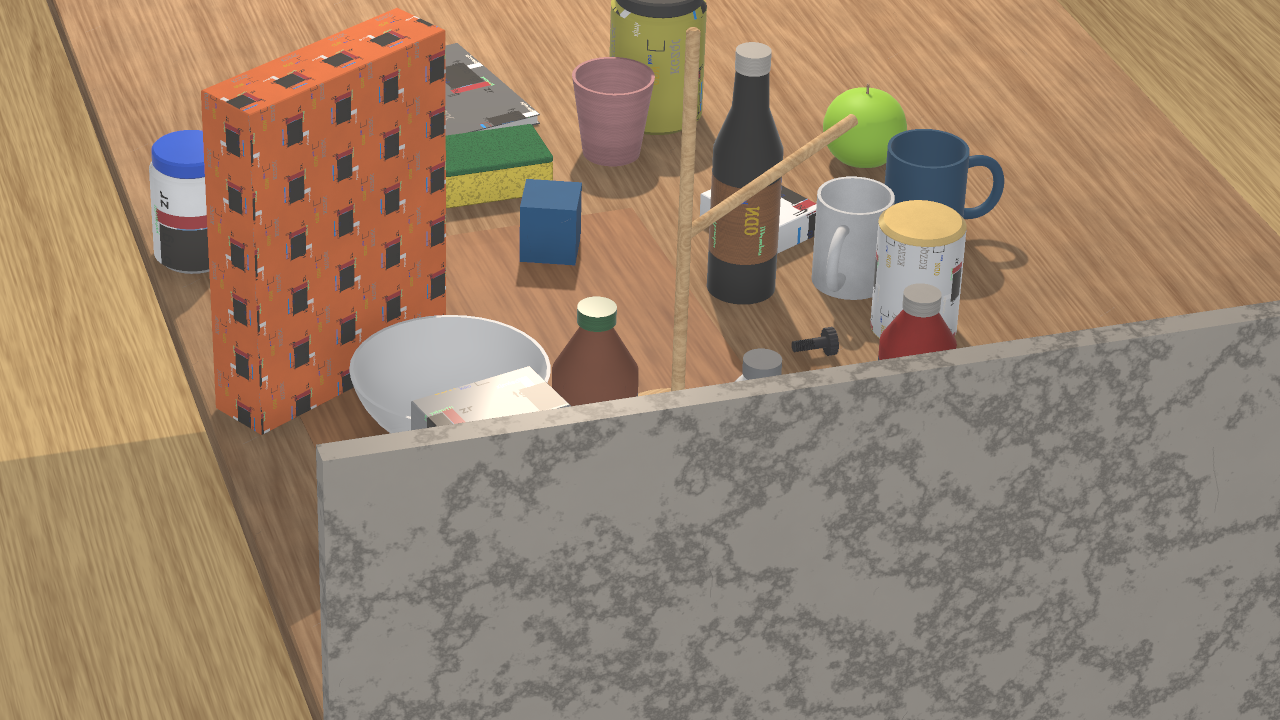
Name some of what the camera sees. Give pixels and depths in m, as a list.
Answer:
- jar [179,202]: 2.800 m
- cup [612,108]: 2.986 m

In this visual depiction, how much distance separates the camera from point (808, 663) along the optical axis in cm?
235.2

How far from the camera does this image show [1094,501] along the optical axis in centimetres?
235.5

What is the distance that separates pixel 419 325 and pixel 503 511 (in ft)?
1.69

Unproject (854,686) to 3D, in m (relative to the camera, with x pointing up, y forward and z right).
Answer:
(-0.238, 2.378, 0.156)

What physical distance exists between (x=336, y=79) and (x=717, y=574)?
531mm

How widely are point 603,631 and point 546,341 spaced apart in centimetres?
53.3

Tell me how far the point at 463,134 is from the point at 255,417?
0.47 metres

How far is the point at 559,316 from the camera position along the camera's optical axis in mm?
2801

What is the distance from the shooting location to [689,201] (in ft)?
8.28

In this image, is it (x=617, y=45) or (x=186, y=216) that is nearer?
(x=186, y=216)

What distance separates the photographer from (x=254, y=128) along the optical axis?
2486mm

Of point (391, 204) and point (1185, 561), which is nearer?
point (1185, 561)

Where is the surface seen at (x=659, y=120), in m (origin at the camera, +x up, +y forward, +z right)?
(0.225, 3.068, 0.018)

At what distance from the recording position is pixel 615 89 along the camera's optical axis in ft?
10.01

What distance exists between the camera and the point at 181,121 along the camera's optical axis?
10.097 feet

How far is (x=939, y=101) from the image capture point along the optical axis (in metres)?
3.16

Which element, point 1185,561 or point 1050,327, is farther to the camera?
point 1050,327
